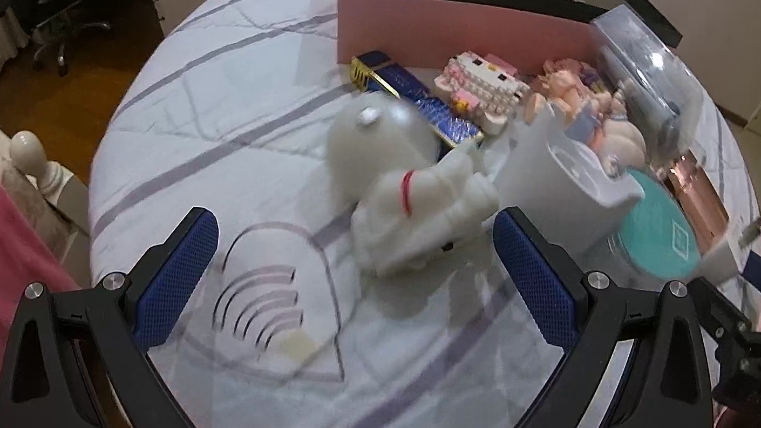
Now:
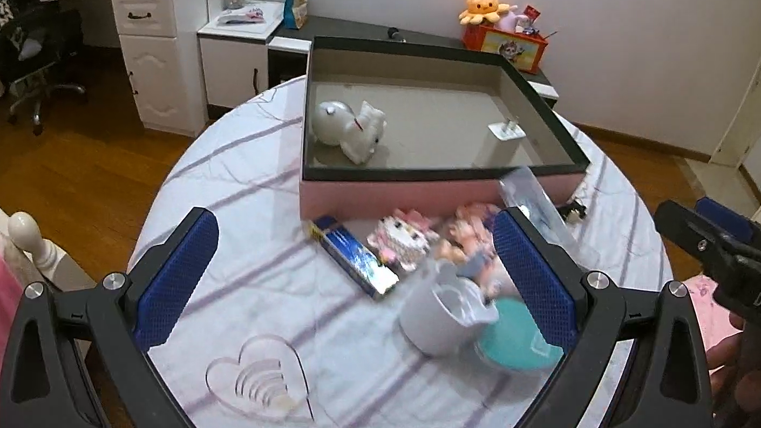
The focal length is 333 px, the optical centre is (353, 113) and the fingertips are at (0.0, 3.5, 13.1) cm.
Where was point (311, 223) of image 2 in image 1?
[354, 61]
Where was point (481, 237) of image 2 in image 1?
[584, 94]
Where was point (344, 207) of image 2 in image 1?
[398, 46]
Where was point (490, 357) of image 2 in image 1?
[631, 258]
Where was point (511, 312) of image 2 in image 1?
[648, 191]
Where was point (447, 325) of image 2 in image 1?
[579, 203]
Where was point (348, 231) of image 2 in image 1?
[407, 71]
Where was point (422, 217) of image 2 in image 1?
[504, 63]
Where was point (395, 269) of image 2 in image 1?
[478, 122]
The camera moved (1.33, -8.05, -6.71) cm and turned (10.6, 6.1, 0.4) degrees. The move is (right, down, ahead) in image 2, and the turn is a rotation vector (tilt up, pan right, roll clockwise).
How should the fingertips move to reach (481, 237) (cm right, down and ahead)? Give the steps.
Same point in image 1: (584, 94)
Lens distortion: too large to triangulate
Depth by eye: about 24.1 cm
Right of the camera: about 10.3 cm
Down from the camera: about 10.0 cm
Offset = (right, down, depth) - fingertips = (10.3, 10.0, 24.1) - (0.0, 3.5, 13.1) = (10.3, 6.5, 11.0) cm
If I closed now, would that point be between the fingertips? no
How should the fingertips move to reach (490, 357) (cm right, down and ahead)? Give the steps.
Same point in image 1: (631, 258)
Lens distortion: too large to triangulate
Depth by eye: about 15.0 cm
Right of the camera: about 8.4 cm
Down from the camera: about 14.9 cm
Offset = (right, down, depth) - fingertips = (8.4, 14.9, 15.0) - (0.0, 3.5, 13.1) = (8.4, 11.4, 1.9) cm
If I closed now, would that point be between the fingertips? no
